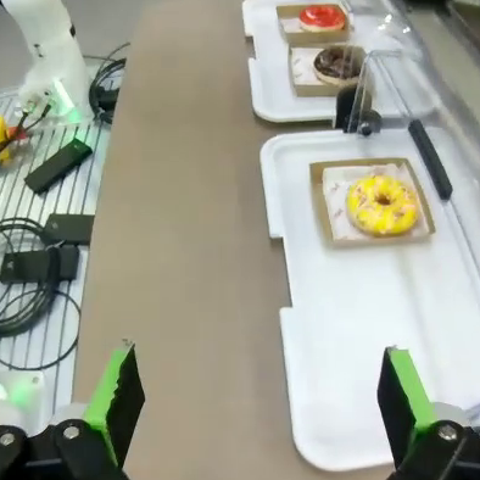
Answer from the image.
### Is the 20 cm finger gap wide enough to fit the yellow donut? True or false?
True

### Assuming the camera doesn't move, which way should the yellow donut be pushed sideways so it sits in the horizontal centre of the image?
Left

